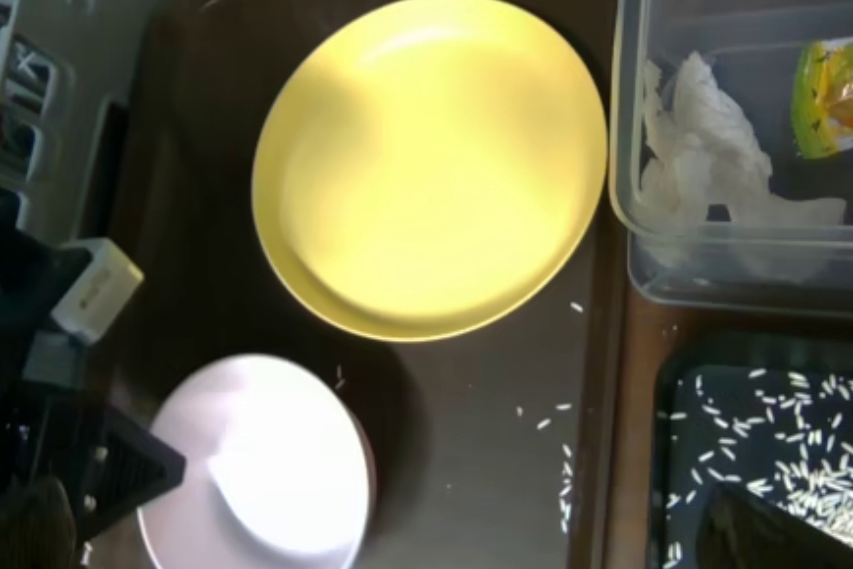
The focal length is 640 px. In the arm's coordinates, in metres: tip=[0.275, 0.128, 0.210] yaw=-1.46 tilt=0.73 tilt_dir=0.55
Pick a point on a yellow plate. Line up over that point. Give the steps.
Yellow plate: at (428, 171)
Spot straight below the gripper: (543, 474)
Gap right in the image: about -0.052 m
Gap up in the image: about 0.155 m
Image right, in the arm's axes = (cos(yaw), sin(yaw)) = (cos(-1.46), sin(-1.46)) = (0.111, -0.994)
Image up, in the arm's axes = (-sin(yaw), cos(yaw)) = (0.994, 0.111)
Move = gap right * image right + gap up * image up = -0.052 * (0.111, -0.994) + 0.155 * (0.994, 0.111) = (0.148, 0.069) m
Target = tip + move = (0.275, 0.128) + (0.148, 0.069) = (0.423, 0.197) m
Distance to move = sqrt(0.148^2 + 0.069^2) = 0.163 m
Already lined up (within 0.02 m)? 0.163 >= 0.02, so no
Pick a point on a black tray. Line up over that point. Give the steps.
Black tray: at (720, 358)
Spot straight below the gripper: (543, 474)
Gap right in the image: about 0.077 m
Gap up in the image: about 0.050 m
Image right, in the arm's axes = (cos(yaw), sin(yaw)) = (cos(-1.46), sin(-1.46)) = (0.111, -0.994)
Image up, in the arm's axes = (-sin(yaw), cos(yaw)) = (0.994, 0.111)
Move = gap right * image right + gap up * image up = 0.077 * (0.111, -0.994) + 0.050 * (0.994, 0.111) = (0.058, -0.071) m
Target = tip + move = (0.275, 0.128) + (0.058, -0.071) = (0.333, 0.057) m
Distance to move = sqrt(0.058^2 + (-0.071)^2) = 0.092 m
Already lined up (within 0.02 m)? 0.092 >= 0.02, so no
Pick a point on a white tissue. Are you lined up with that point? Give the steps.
White tissue: at (706, 169)
Spot straight below the gripper: (543, 474)
Gap right in the image: about 0.078 m
Gap up in the image: about 0.129 m
Image right, in the arm's axes = (cos(yaw), sin(yaw)) = (cos(-1.46), sin(-1.46)) = (0.111, -0.994)
Image up, in the arm's axes = (-sin(yaw), cos(yaw)) = (0.994, 0.111)
Move = gap right * image right + gap up * image up = 0.078 * (0.111, -0.994) + 0.129 * (0.994, 0.111) = (0.137, -0.063) m
Target = tip + move = (0.275, 0.128) + (0.137, -0.063) = (0.412, 0.065) m
Distance to move = sqrt(0.137^2 + (-0.063)^2) = 0.151 m
Lined up (within 0.02 m)? 0.151 >= 0.02, so no
